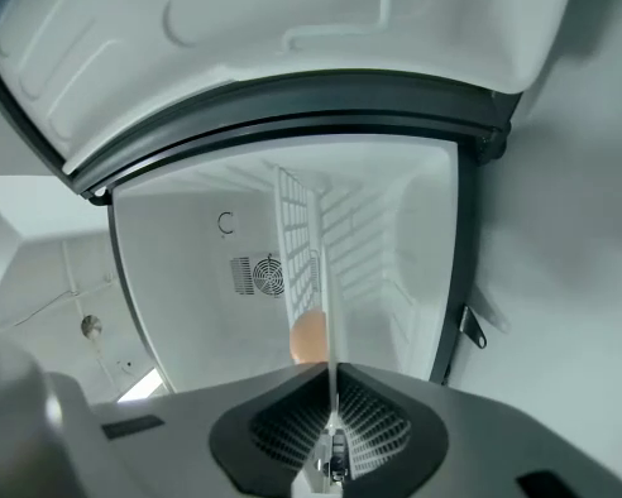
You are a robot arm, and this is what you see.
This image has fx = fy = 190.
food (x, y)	x=305, y=336
